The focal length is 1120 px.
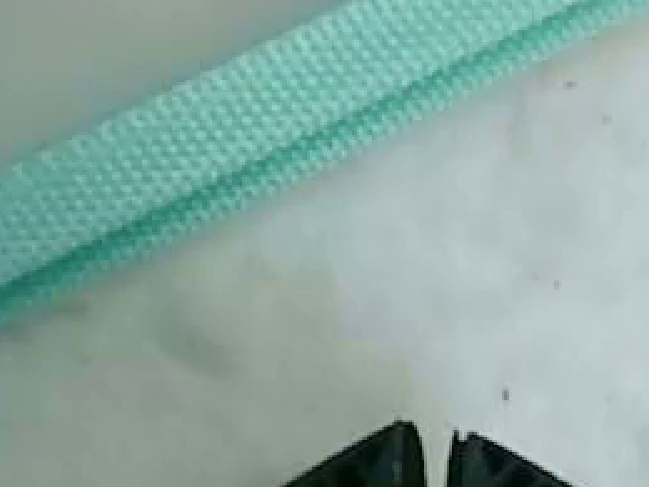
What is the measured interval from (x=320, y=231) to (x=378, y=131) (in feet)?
0.048

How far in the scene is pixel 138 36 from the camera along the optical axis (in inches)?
5.87

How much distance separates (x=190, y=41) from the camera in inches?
5.84

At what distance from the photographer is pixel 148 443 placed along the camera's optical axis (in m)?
0.141

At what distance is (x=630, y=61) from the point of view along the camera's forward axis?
140 millimetres

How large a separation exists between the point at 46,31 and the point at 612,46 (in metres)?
0.071

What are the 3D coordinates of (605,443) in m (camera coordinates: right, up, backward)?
(0.035, -0.025, -0.136)

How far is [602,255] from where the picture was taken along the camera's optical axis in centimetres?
14.0

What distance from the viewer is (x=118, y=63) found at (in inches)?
5.76

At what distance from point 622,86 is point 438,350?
4.1 cm

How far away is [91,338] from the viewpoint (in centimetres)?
14.4

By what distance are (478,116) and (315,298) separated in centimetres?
3.1

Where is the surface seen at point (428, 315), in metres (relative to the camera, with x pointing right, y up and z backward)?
(0.013, -0.009, -0.141)

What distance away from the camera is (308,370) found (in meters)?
0.141

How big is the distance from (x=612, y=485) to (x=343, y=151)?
5.4 centimetres

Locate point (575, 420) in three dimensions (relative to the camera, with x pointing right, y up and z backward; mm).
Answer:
(31, -22, -137)

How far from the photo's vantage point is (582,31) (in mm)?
142

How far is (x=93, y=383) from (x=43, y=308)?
11 mm
